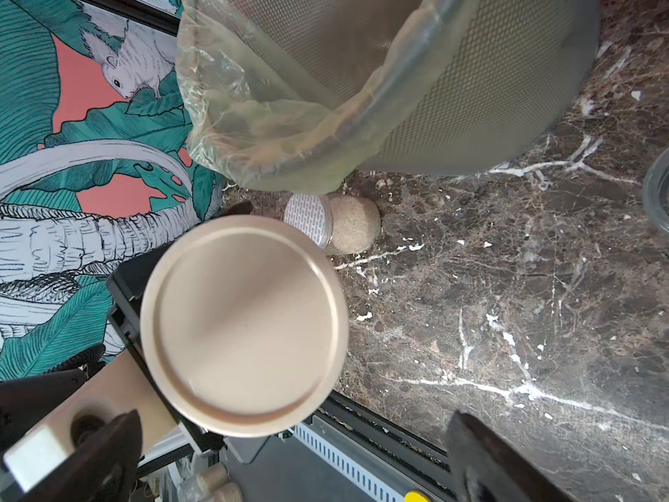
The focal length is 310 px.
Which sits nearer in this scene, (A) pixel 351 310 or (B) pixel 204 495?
(A) pixel 351 310

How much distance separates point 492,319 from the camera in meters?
0.387

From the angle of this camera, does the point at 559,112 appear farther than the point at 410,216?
No

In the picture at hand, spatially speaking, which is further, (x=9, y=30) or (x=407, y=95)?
(x=9, y=30)

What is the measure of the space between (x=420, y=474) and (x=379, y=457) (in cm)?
6.5

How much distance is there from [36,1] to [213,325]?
32.19 inches

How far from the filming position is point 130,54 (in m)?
0.648

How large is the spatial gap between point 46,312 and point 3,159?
28.9 cm

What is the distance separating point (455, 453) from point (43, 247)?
774 millimetres

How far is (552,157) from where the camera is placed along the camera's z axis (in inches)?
13.52

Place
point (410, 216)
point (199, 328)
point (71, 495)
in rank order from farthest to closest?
1. point (410, 216)
2. point (199, 328)
3. point (71, 495)

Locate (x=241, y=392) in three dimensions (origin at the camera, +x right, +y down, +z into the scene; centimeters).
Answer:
(-3.9, 5.4, 12.3)

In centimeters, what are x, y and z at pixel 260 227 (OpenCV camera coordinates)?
(-2.9, -0.8, 11.6)

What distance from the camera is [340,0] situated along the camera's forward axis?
33.9cm

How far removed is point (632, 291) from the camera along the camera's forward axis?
12.34 inches

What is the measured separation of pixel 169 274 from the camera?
11.5cm

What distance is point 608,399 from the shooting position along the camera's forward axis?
0.328 m

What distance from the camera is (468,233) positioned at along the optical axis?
0.398 meters

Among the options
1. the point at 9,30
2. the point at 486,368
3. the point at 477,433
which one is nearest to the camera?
the point at 477,433

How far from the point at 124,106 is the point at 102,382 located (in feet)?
2.384

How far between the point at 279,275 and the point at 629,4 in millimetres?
386

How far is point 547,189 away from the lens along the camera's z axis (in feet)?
1.140

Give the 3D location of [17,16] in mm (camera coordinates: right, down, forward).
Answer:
(-595, -412, 502)
